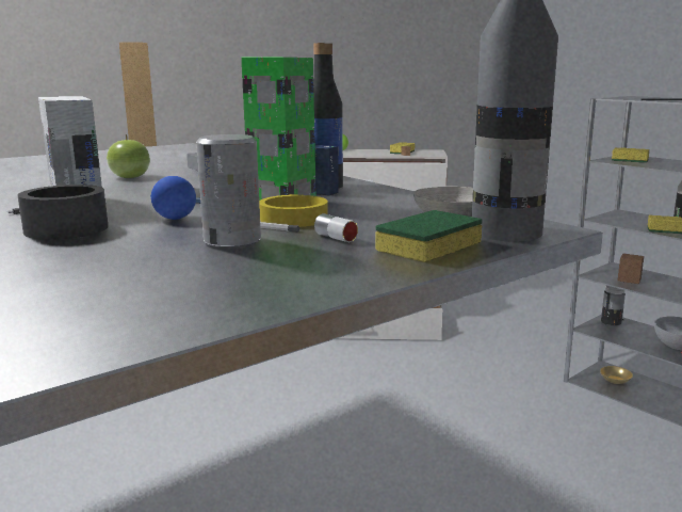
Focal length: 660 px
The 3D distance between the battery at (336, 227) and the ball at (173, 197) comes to 23.2 centimeters.
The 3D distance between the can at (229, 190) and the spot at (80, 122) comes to 32.2 centimeters.
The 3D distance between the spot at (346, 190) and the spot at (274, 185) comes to 17.8 centimeters.
